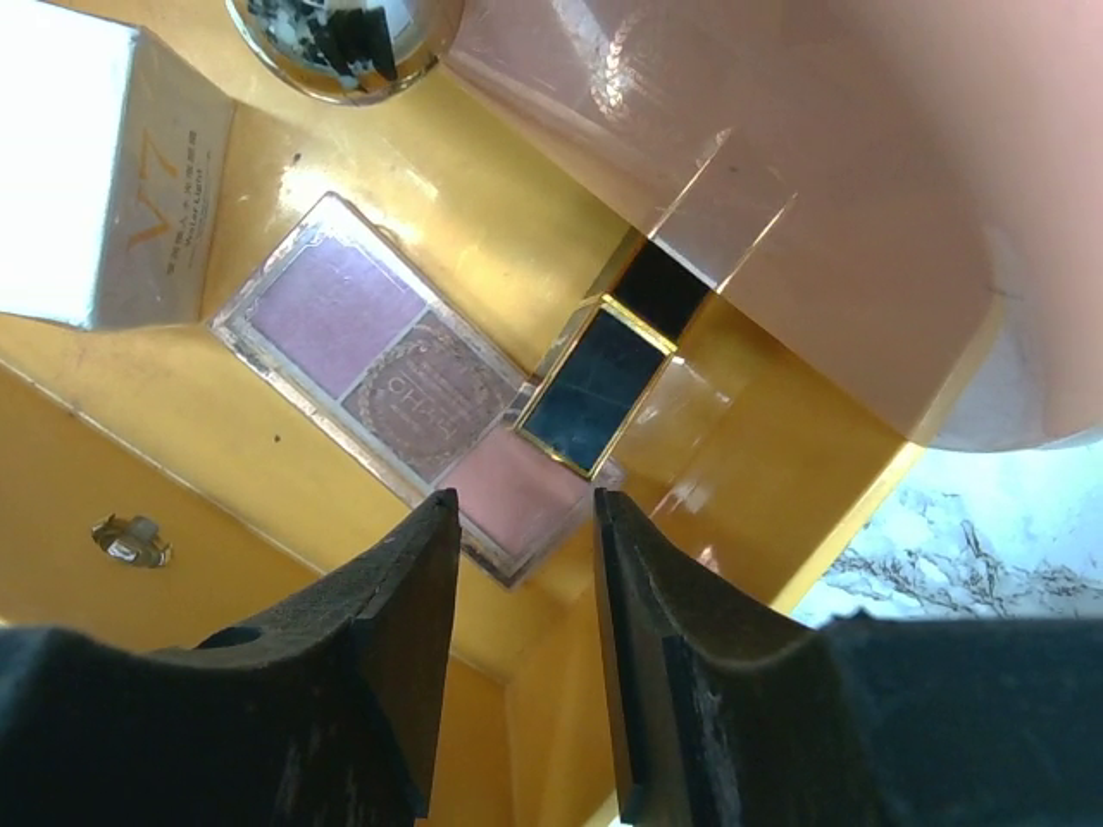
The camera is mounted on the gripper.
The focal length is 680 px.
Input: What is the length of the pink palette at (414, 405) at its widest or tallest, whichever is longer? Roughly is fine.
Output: Roughly 4in.
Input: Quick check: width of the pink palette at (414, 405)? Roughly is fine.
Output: Roughly 2in.
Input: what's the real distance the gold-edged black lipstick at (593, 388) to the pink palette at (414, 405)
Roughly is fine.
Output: Roughly 2in.
